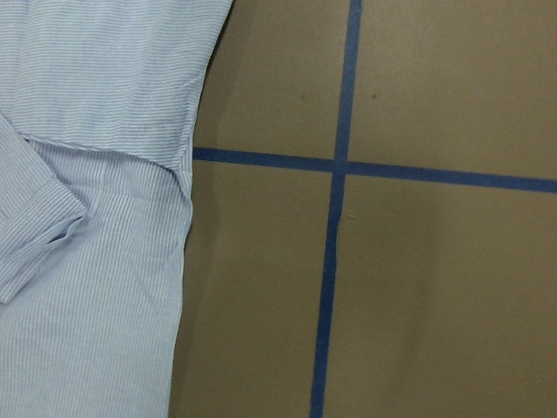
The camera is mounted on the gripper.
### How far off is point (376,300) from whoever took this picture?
0.297 m

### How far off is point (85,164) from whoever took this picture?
0.315 m

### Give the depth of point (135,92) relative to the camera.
0.307 m

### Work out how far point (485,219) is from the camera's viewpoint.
0.297 m

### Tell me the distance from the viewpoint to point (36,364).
0.301 m

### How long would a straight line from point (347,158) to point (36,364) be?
0.281 m

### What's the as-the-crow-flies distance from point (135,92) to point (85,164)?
0.068 m

